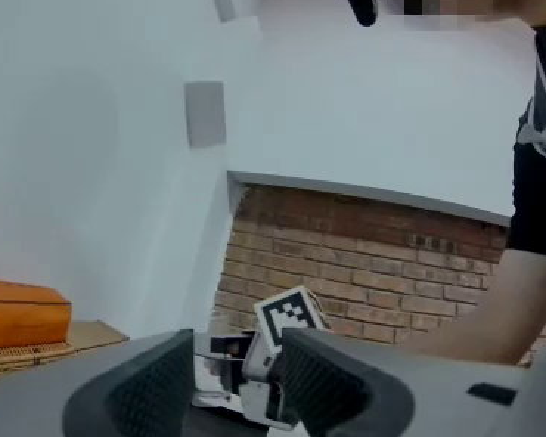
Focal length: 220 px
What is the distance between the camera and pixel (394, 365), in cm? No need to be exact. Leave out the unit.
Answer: 7
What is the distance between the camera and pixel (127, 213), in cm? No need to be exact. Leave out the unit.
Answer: 51
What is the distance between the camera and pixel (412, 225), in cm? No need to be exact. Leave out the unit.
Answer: 81
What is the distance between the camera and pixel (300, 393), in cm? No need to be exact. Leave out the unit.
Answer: 9
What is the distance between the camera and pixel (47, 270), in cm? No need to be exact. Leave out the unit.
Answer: 29
